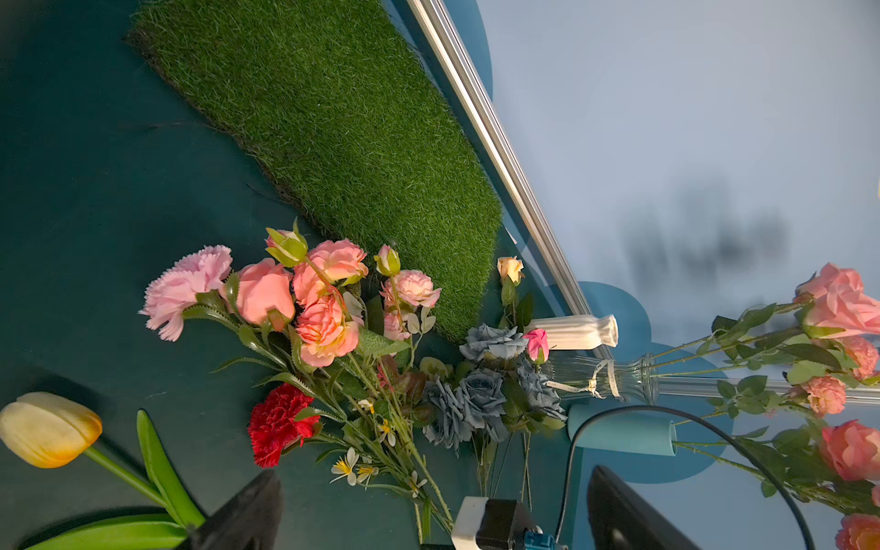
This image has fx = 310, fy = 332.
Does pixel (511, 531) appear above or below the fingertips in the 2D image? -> Below.
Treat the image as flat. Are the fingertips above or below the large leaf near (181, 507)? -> Above.
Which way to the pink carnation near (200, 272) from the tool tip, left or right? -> left
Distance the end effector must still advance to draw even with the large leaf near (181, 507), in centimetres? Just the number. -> 8.0
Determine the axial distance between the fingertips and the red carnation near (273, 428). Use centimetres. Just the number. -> 11.0
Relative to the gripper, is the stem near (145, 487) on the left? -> Yep.
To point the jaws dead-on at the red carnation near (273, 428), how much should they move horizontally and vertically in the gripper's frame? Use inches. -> left: 5.0 / down: 4.2
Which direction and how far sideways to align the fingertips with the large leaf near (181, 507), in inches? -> left: 7.7
